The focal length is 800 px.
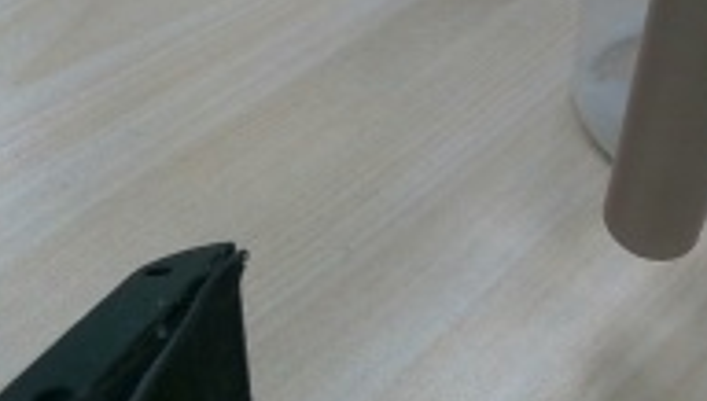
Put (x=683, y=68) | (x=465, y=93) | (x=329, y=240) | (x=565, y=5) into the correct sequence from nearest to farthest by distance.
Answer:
(x=683, y=68) < (x=329, y=240) < (x=465, y=93) < (x=565, y=5)

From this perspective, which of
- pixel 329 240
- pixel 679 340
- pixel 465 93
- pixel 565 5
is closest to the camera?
pixel 679 340

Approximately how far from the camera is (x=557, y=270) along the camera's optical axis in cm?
16.8

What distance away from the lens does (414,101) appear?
0.207 m

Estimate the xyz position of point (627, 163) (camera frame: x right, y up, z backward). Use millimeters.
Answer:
(46, 6, -129)

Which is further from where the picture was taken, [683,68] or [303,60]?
[303,60]

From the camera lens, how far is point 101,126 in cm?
21.1

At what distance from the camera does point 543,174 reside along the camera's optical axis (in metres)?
0.187

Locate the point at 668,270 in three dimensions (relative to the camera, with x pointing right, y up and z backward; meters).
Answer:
(0.068, -0.015, -0.165)

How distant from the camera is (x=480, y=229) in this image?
0.178 meters

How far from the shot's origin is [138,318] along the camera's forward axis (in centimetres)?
8.2

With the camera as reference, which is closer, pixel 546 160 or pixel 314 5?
pixel 546 160

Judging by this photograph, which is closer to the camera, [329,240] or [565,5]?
[329,240]

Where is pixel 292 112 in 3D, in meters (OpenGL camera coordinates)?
(-0.014, 0.022, -0.208)

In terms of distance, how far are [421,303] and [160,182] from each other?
0.232 feet

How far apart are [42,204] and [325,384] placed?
0.272ft

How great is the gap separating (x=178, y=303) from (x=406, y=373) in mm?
80

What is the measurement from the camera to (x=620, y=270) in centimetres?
16.6

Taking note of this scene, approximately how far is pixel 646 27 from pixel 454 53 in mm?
105

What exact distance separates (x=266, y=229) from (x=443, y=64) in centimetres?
6.8

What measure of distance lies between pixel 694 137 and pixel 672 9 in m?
0.021

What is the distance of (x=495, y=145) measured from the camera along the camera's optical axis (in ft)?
0.636

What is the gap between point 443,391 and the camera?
153 millimetres
